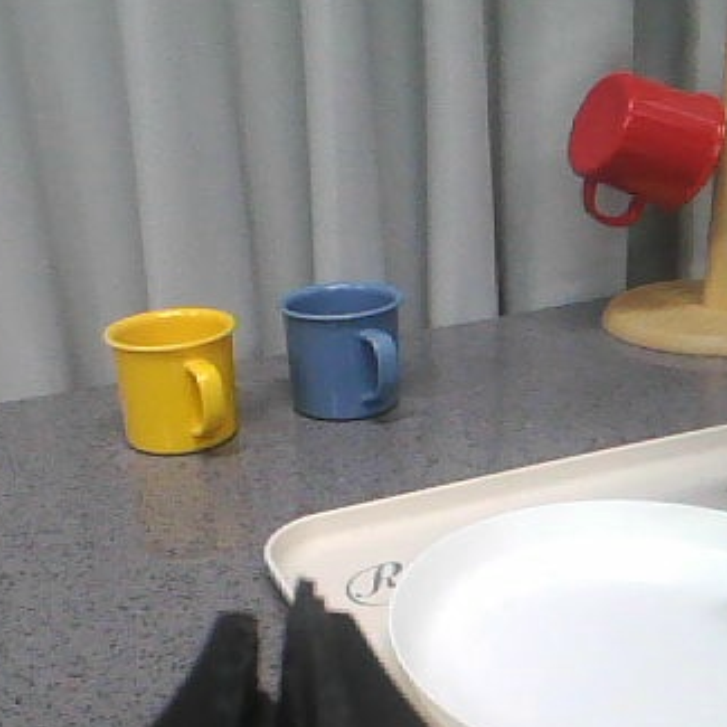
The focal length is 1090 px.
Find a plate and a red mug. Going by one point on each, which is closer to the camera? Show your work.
Plate: pixel (663, 638), depth ≈ 41.5 cm
Red mug: pixel (643, 146), depth ≈ 67.3 cm
Compare the depths: 41.5 < 67.3
Closer to the camera: plate
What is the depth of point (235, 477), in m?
0.60
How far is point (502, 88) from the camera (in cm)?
80.1
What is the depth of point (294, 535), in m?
0.51
